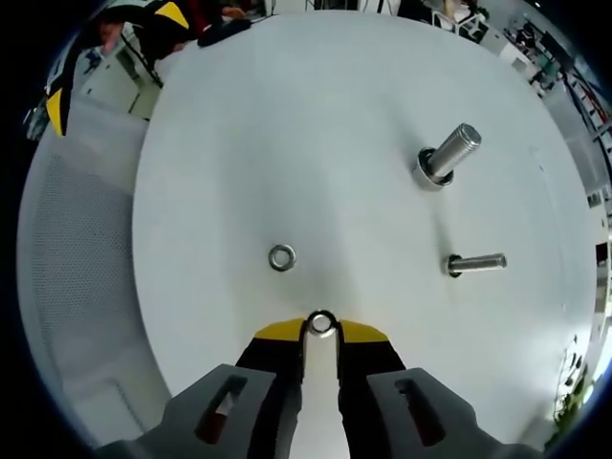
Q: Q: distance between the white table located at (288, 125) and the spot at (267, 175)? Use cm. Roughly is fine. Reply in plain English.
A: distance from the white table located at (288, 125) to the spot at (267, 175) is roughly 5 centimetres
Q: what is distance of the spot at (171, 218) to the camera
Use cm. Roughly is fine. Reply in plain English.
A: The depth of the spot at (171, 218) is 14 centimetres.
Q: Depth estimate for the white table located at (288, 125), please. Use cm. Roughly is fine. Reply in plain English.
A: The camera is separated from the white table located at (288, 125) by 16 centimetres.
